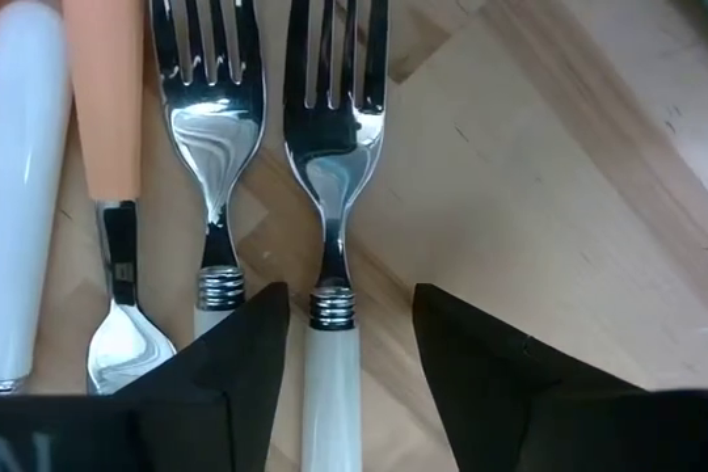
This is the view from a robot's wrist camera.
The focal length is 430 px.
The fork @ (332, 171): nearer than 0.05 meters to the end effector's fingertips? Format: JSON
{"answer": true}
